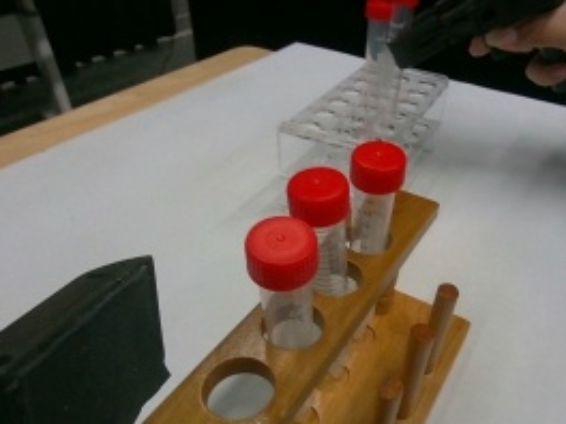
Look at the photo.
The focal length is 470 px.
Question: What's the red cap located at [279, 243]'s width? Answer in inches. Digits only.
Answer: 0.7

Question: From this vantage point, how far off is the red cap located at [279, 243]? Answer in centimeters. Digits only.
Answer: 13.1

